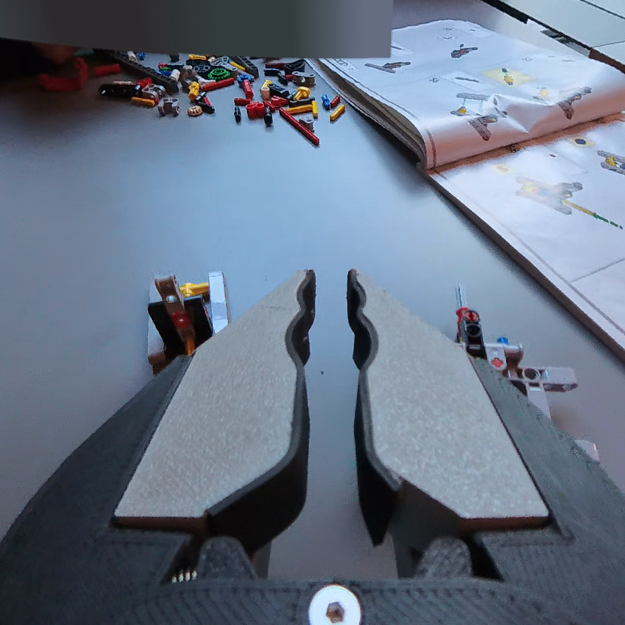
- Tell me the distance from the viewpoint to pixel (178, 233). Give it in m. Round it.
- about 0.28 m
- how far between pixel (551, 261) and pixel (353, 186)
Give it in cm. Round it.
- about 14 cm
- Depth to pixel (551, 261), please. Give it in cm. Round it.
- about 24 cm
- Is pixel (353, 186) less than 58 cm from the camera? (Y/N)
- Y
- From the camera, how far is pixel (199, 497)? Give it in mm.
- about 67 mm
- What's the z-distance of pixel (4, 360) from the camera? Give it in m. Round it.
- about 0.23 m
